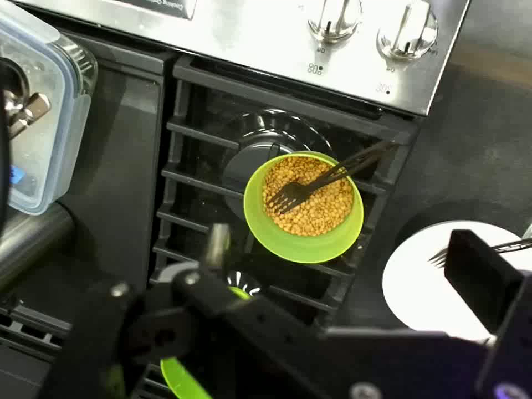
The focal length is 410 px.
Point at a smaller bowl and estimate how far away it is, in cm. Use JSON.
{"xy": [301, 250], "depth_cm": 43.6}
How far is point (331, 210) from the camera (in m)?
0.433
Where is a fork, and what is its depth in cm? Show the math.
Position in the image: (294, 193)
Edges: (271, 207), (387, 141)
Size in pixels = sqrt((387 - 271)**2 + (207 - 141)**2) = 133 px
Physical size ~ 13.9 cm
Distance = focal length * physical size / size in pixels = 410 * 13.9 / 133 = 42.8 cm
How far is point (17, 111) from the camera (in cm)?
40.9
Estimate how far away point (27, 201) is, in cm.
46.8
